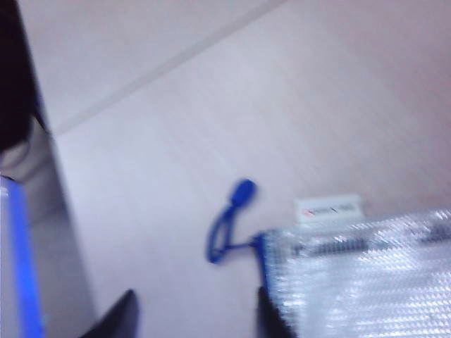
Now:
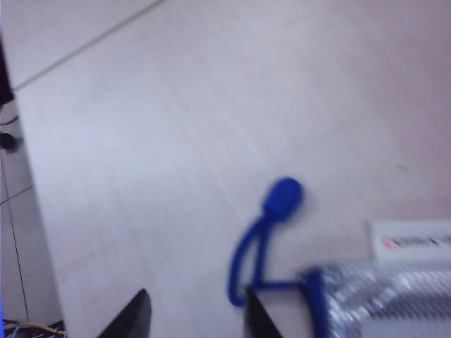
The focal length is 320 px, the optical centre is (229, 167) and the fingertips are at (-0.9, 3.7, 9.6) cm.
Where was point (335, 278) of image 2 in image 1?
[273, 236]
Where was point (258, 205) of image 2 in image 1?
[226, 198]
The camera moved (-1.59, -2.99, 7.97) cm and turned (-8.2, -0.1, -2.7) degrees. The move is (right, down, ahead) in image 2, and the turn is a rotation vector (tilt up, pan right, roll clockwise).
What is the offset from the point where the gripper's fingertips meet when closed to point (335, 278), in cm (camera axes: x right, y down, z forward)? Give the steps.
Same point in image 1: (273, 236)
Lens distortion: small
Corrected for the turn = (273, 236) rotated by (8.2, 0.1, 2.7) degrees = (270, 191)
Parallax in y = 191 - 278 = -87 px
Pixels from centre = 191 - 167 = 24 px
Depth = (focal length * move down - pixels from centre * move ahead) / parallax = (320 * (-2.99) - 24 * 7.97) / (-87) = (-956.8 - 191.28) / (-87) = -1148.08 / (-87) = 13.2 cm
Right of the camera = (x - centre x) * depth / focal length = (335 - 229) * 13.2 / 320 = 4.4 cm
Down from the camera = (y - centre y) * depth / focal length = (278 - 167) * 13.2 / 320 = 4.6 cm
Offset = (right, down, depth) - fingertips = (4.4, 4.6, 13.2) - (-0.9, 3.7, 9.6) = (5.3, 0.9, 3.6) cm
Between the fingers? no
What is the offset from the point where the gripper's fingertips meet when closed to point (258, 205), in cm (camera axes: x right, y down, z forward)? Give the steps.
Same point in image 1: (226, 198)
Lens distortion: small
Corrected for the turn = (226, 198) rotated by (8.2, 0.1, 2.7) degrees = (226, 152)
Parallax in y = 152 - 205 = -53 px
Pixels from centre = 152 - 167 = -15 px
Depth = (focal length * move down - pixels from centre * move ahead) / parallax = (320 * (-2.99) - (-15) * 7.97) / (-53) = (-956.8 - (-119.55)) / (-53) = -837.25 / (-53) = 15.8 cm
Right of the camera = (x - centre x) * depth / focal length = (258 - 229) * 15.8 / 320 = 1.4 cm
Down from the camera = (y - centre y) * depth / focal length = (205 - 167) * 15.8 / 320 = 1.9 cm
Offset = (right, down, depth) - fingertips = (1.4, 1.9, 15.8) - (-0.9, 3.7, 9.6) = (2.3, -1.8, 6.2) cm
Between the fingers? no
